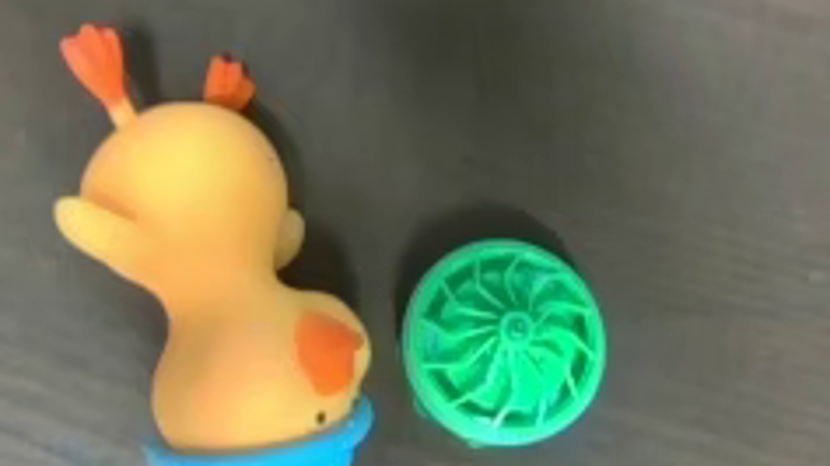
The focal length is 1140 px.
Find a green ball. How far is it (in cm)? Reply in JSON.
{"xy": [506, 338], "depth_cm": 28.1}
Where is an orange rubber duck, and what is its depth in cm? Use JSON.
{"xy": [176, 215], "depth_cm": 26.8}
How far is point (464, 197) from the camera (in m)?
0.32
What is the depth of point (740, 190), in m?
0.33
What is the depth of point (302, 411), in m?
0.26
